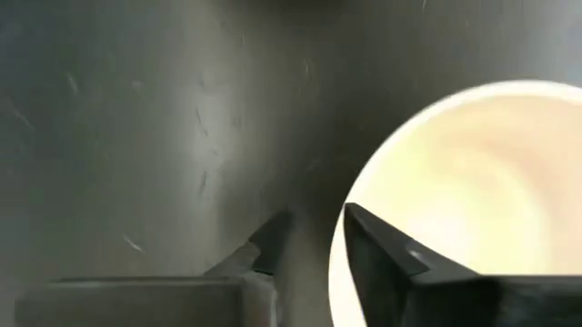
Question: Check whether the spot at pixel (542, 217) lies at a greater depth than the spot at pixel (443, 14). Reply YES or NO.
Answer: NO

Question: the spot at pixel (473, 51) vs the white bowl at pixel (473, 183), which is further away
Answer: spot at pixel (473, 51)

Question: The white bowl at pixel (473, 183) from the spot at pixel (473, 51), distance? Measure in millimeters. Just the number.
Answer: 82

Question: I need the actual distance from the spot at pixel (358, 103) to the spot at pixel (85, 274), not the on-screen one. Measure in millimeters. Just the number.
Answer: 172

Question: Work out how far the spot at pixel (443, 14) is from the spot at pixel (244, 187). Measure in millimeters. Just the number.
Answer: 152

